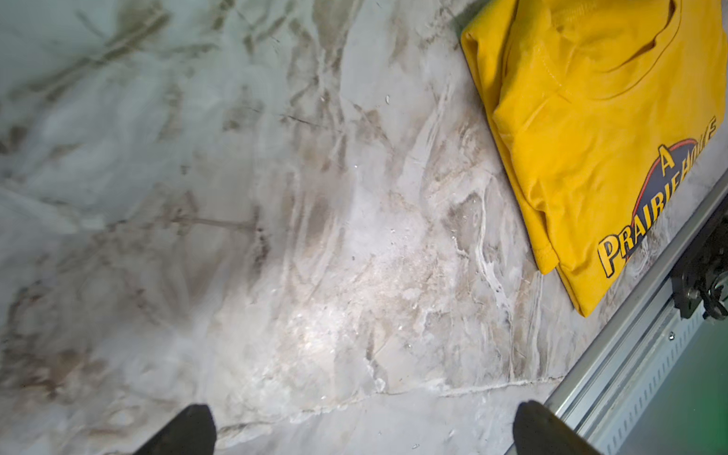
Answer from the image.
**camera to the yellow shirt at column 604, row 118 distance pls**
The depth of the yellow shirt at column 604, row 118 is 23.3 cm.

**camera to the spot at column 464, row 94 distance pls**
The depth of the spot at column 464, row 94 is 19.1 cm.

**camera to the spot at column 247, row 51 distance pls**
The depth of the spot at column 247, row 51 is 13.6 cm.

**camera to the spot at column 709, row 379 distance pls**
The depth of the spot at column 709, row 379 is 43.9 cm.

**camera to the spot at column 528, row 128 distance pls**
The depth of the spot at column 528, row 128 is 19.6 cm.

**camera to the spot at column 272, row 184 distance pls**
The depth of the spot at column 272, row 184 is 14.6 cm.

